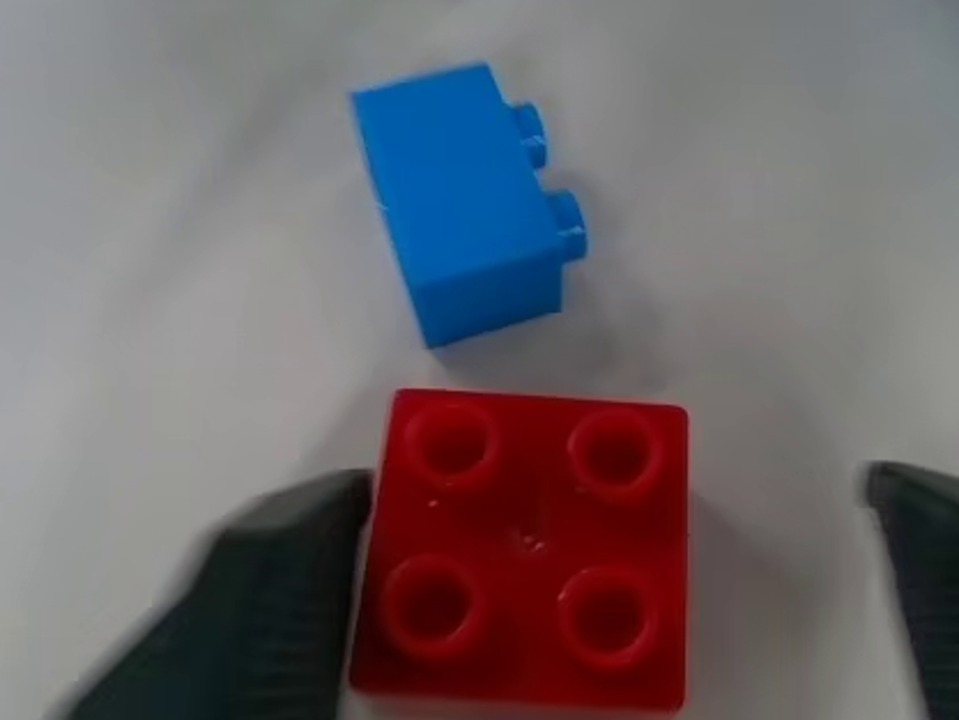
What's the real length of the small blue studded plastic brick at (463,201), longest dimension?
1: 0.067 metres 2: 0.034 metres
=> 2
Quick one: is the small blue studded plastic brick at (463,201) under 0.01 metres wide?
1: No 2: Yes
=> 1
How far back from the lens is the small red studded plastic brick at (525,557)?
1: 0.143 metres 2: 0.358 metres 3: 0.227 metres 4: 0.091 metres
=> 4
